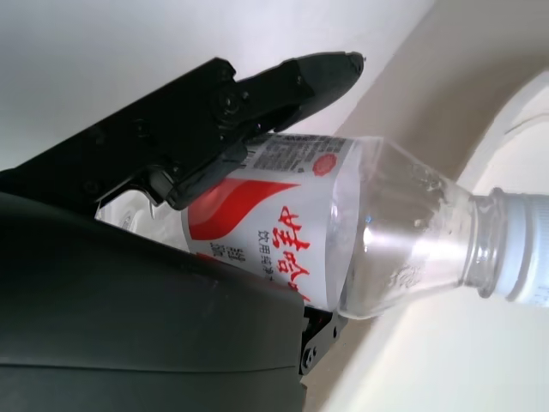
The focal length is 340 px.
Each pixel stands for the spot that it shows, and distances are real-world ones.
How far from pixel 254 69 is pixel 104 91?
0.160 m

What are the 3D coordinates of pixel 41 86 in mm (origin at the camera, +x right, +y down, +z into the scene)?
(-130, -66, 181)

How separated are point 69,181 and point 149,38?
189mm

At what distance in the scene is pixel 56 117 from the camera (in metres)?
0.195

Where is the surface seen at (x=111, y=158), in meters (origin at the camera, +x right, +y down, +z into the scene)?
(-0.035, -0.010, 0.070)

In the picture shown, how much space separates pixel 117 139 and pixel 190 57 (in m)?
0.211

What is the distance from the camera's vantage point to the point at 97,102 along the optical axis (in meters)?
0.210

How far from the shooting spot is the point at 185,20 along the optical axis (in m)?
0.233

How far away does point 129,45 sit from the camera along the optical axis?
0.209 m

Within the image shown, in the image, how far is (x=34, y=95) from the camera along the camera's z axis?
7.14 inches

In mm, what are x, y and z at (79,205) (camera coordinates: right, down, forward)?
(-40, 0, 67)

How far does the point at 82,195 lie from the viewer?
6.7 centimetres

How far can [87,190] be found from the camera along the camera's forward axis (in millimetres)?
67

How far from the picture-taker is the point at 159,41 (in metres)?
0.225

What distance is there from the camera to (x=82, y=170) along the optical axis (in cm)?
6.7
